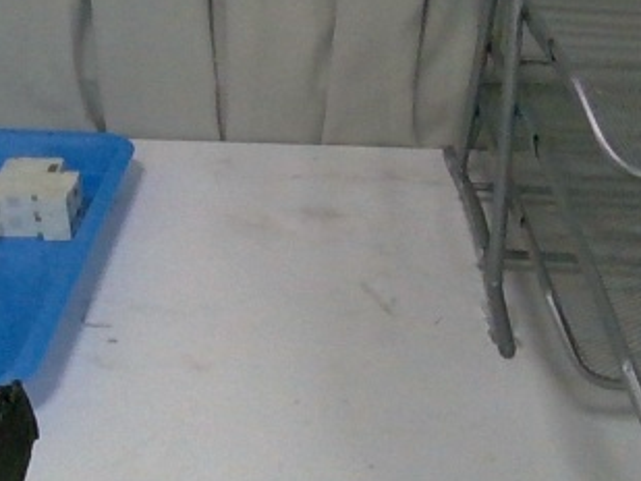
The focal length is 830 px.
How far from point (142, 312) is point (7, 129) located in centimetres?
26.2

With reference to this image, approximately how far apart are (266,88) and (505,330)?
0.309m

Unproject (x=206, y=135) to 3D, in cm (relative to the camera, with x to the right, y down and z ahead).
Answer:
(-10.3, -9.4, 74.0)

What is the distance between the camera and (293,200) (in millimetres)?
671

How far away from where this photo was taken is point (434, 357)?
1.678 feet

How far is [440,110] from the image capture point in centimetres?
72.7

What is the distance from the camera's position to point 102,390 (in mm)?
474

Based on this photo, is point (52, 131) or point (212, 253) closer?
point (212, 253)

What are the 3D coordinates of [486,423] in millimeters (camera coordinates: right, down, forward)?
(91, 101, 465)

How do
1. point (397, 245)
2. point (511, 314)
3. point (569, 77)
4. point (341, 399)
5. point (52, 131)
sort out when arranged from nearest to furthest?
point (569, 77) < point (341, 399) < point (511, 314) < point (397, 245) < point (52, 131)

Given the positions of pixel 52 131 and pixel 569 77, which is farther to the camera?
pixel 52 131

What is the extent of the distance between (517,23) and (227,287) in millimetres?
253

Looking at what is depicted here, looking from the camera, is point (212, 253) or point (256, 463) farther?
point (212, 253)

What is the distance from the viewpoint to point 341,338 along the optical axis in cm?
52.4

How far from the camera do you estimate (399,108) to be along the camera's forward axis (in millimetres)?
722

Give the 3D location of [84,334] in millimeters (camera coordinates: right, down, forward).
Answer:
(-149, 59, 517)

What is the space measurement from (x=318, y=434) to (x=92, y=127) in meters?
0.403

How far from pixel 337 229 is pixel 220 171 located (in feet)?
0.435

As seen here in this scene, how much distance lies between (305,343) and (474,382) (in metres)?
0.104

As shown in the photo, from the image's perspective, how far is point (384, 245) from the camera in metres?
0.618

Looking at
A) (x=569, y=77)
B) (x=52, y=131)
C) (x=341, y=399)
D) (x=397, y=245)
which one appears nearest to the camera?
(x=569, y=77)

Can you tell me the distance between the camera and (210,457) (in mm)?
435

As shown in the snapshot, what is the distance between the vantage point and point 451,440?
45.4cm
